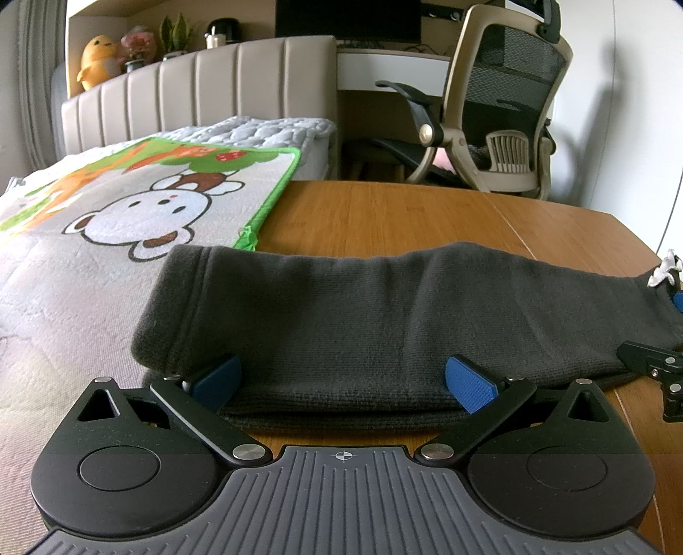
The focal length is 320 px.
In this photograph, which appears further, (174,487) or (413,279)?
(413,279)

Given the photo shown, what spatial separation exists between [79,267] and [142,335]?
186 mm

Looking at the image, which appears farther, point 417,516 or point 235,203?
point 235,203

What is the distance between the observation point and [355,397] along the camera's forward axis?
0.131 m

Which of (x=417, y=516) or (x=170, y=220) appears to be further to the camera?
(x=170, y=220)

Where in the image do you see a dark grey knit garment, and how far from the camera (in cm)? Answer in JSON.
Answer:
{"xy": [384, 308], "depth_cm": 18.5}

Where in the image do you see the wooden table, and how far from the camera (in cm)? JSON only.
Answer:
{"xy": [384, 218], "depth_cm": 32.2}

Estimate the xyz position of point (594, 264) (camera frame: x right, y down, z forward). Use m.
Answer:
(0.266, -0.019, 0.260)

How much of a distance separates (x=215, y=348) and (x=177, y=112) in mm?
1332

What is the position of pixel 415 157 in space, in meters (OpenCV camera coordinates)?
(0.201, -0.346, 0.826)

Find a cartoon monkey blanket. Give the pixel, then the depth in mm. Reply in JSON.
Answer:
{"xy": [141, 214], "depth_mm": 322}

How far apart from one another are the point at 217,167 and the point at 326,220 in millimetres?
280

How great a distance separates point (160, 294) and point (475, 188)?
0.762 metres

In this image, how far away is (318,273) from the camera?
7.94 inches

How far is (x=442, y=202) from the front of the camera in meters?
0.363

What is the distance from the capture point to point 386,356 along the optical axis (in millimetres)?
158

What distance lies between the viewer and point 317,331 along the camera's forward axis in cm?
17.0

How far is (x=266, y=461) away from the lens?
58 millimetres

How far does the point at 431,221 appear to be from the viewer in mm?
317

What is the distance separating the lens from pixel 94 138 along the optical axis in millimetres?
1101
